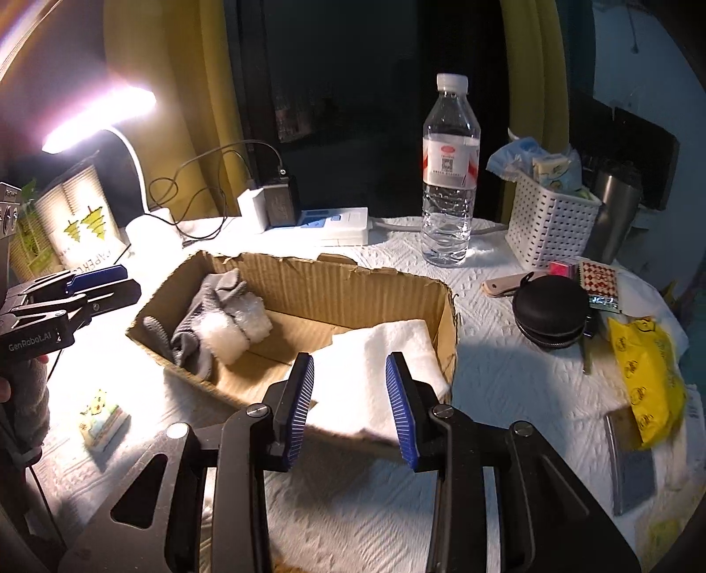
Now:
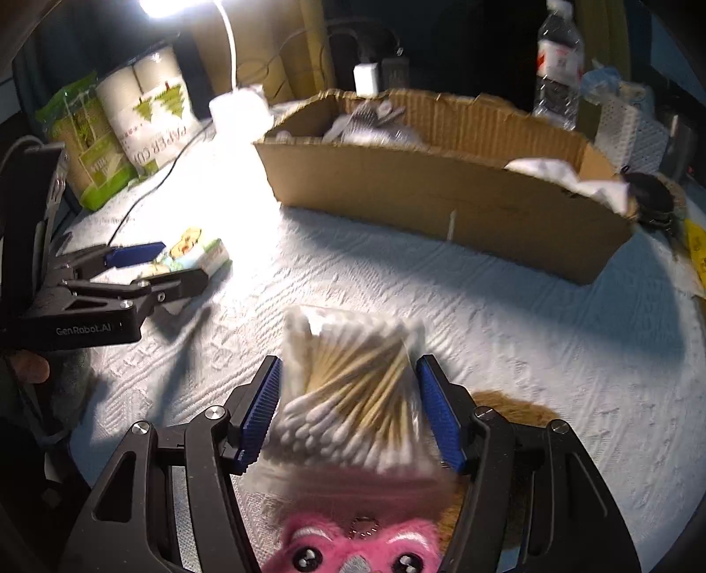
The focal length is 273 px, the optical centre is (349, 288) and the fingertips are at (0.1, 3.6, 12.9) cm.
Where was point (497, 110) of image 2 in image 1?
[340, 267]
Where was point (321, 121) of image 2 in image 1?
[193, 280]
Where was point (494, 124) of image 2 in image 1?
[339, 282]
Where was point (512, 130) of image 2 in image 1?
[358, 287]
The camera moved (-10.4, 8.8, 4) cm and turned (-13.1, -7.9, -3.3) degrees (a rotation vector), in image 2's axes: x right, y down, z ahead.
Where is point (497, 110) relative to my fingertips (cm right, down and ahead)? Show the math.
In image 1: (340, 267)
Lens distortion: too large to triangulate
Depth ≈ 17.2 cm
Right of the camera ≈ 12.9 cm
Down from the camera ≈ -15.3 cm
From the fingertips = (right, down, depth) − fingertips = (12.9, -15.3, 17.2) − (0.1, 3.6, 12.9) = (12.8, -18.9, 4.3) cm
Between the fingers? no
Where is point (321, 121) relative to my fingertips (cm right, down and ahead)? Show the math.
In image 1: (193, 280)
Lens distortion: too large to triangulate
Depth ≈ 23.1 cm
Right of the camera ≈ -2.8 cm
Down from the camera ≈ -16.4 cm
From the fingertips = (right, down, depth) − fingertips = (-2.8, -16.4, 23.1) − (0.1, 3.6, 12.9) = (-2.9, -20.0, 10.2) cm
Between the fingers? no
